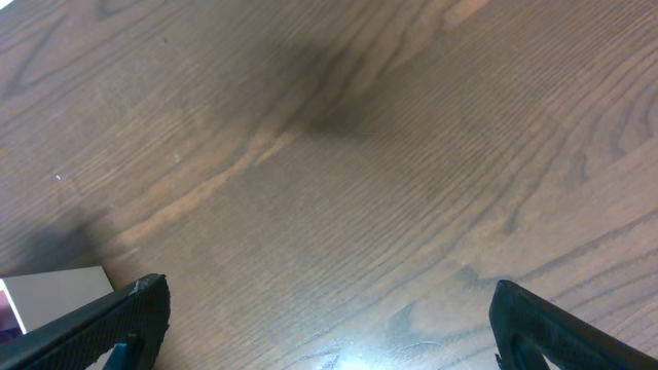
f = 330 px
Where along the depth axis is the box located at (57, 293), counting from the camera in mm? Just the number. 264
Report the depth value at the spot at pixel (55, 109). Answer in mm. Just the number. 362
How distant is the spot at pixel (439, 309) from the box located at (57, 293) in mm? Just the number. 312
How far does the spot at pixel (591, 51) lie from the point of view of this shot in mm? Just the number. 294
How far is the spot at pixel (399, 151) from where the picture was taken in mm? Just the number. 304
